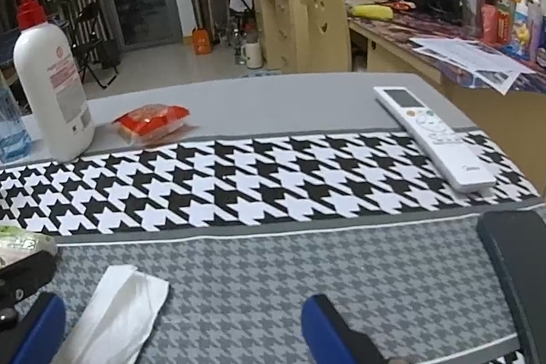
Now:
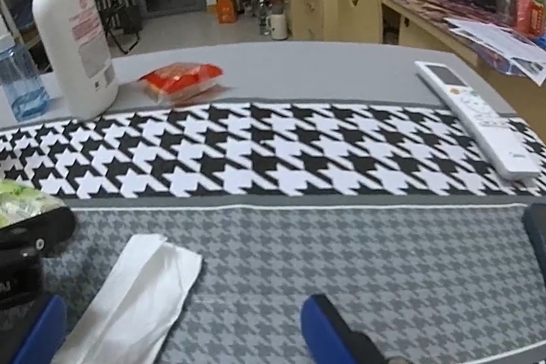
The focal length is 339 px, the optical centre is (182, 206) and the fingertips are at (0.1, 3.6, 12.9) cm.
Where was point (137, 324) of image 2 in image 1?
[114, 341]
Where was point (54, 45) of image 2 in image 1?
[34, 93]
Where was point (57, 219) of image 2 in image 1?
[37, 264]
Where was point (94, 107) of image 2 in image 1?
[72, 149]
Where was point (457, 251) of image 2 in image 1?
[407, 264]
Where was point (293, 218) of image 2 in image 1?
[251, 245]
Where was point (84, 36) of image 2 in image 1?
[60, 83]
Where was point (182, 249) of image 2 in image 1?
[151, 277]
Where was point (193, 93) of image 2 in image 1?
[162, 134]
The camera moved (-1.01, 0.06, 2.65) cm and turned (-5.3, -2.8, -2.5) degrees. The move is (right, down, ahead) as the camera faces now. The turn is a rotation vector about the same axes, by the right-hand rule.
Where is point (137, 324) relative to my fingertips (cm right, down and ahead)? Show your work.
In image 1: (114, 341)
Lens distortion: too large to triangulate
Estimated depth ≈ 14.5 cm
Right of the camera ≈ -2.0 cm
Down from the camera ≈ 5.3 cm
Offset = (right, down, depth) - fingertips = (-2.0, 5.3, 14.5) - (0.1, 3.6, 12.9) = (-2.1, 1.7, 1.6) cm
Between the fingers? no
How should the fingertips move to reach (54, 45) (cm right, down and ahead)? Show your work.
In image 1: (34, 93)
Lens distortion: too large to triangulate
Estimated depth ≈ 26.2 cm
Right of the camera ≈ -11.4 cm
Down from the camera ≈ -14.3 cm
Offset = (right, down, depth) - fingertips = (-11.4, -14.3, 26.2) - (0.1, 3.6, 12.9) = (-11.5, -17.9, 13.3) cm
Between the fingers? no
